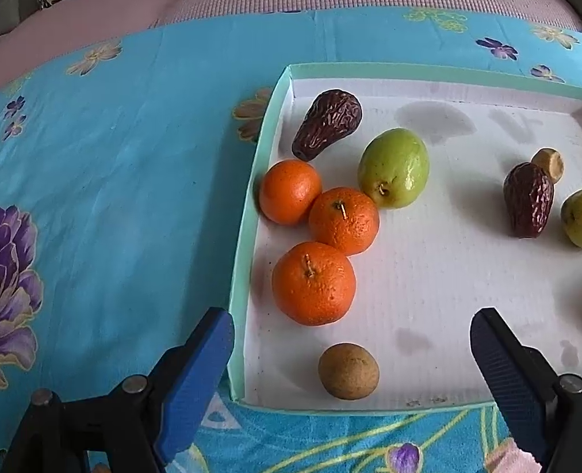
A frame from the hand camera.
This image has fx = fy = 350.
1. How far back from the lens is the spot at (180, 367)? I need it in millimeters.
85
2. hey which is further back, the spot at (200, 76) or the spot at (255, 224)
spot at (200, 76)
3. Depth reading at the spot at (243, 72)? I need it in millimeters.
306
